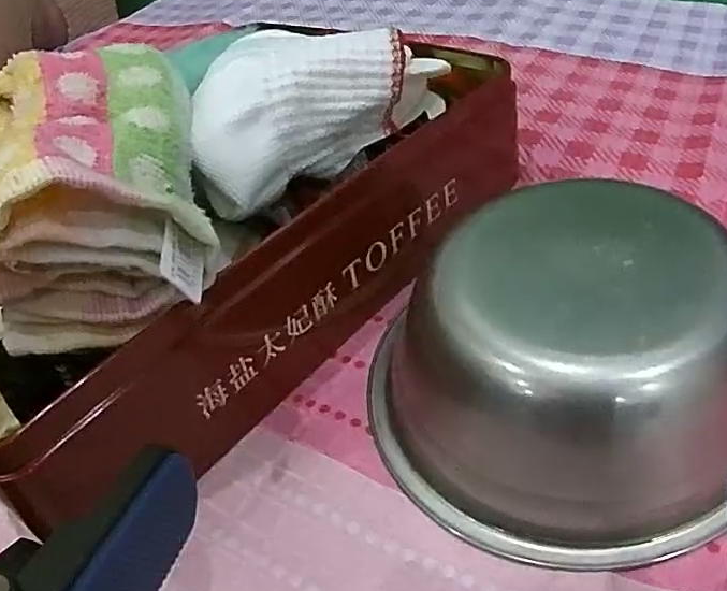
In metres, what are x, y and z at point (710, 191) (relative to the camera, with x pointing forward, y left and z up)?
(0.243, -0.142, 0.042)

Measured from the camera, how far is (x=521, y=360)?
14.5 cm

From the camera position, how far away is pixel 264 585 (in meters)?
0.154

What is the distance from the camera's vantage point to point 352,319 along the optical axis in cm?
21.5

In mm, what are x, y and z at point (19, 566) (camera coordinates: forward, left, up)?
(75, 47, -37)

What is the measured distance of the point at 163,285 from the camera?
158 mm

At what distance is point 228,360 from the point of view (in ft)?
0.583

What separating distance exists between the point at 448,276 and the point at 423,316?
0.040 feet

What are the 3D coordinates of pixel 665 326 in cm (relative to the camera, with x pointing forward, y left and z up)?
(14.1, -6.9, -0.8)

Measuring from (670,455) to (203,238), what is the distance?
0.121 meters

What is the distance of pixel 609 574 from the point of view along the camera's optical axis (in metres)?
0.138

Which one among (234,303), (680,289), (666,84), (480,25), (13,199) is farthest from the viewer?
(480,25)

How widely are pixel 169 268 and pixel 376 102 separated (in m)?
0.104

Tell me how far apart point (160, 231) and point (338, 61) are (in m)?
0.097

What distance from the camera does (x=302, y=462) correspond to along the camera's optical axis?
0.597 ft

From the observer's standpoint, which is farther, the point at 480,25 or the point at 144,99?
the point at 480,25

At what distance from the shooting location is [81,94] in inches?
7.21

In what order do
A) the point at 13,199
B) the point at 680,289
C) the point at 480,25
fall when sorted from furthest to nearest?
the point at 480,25 > the point at 680,289 > the point at 13,199

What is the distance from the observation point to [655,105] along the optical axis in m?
0.307

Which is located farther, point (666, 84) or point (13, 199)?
point (666, 84)

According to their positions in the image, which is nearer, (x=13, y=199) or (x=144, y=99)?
(x=13, y=199)

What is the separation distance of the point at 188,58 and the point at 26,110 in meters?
0.108

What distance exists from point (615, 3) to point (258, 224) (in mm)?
356
